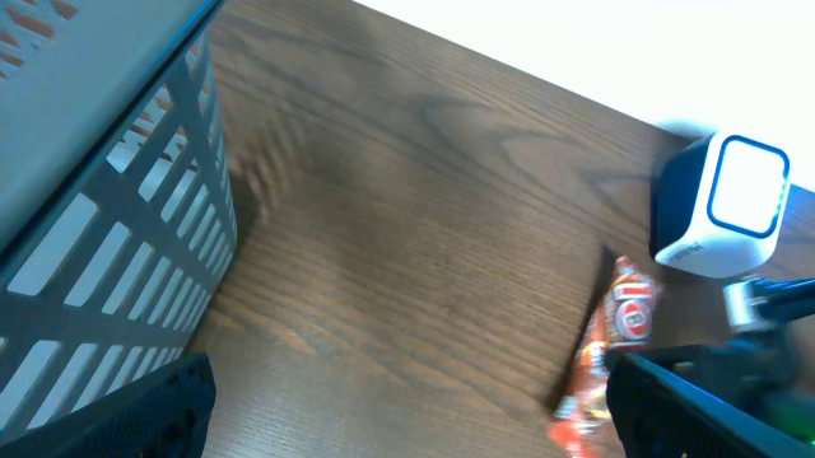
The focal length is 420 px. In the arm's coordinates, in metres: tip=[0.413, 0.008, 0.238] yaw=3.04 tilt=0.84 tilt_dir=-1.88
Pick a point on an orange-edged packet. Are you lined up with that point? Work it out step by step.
Orange-edged packet: at (618, 330)
Spot straight below the gripper: (335, 382)
Offset right in the picture ≈ 0.237 m
Offset up in the picture ≈ 0.044 m
Picture right, in the arm's axes = (cos(yaw), sin(yaw)) = (cos(3.04), sin(3.04)) = (-0.995, 0.101)
Picture up, in the arm's axes = (-sin(yaw), cos(yaw)) = (-0.101, -0.995)
Move = offset right * picture right + offset up * picture up = 0.237 * (-0.995, 0.101) + 0.044 * (-0.101, -0.995) = (-0.240, -0.020) m
Goal = tip + move = (0.413, 0.008) + (-0.240, -0.020) = (0.173, -0.012) m
Length of the move = sqrt((-0.240)^2 + (-0.020)^2) = 0.241 m
Lined up (within 0.02 m)? 0.241 >= 0.02, so no
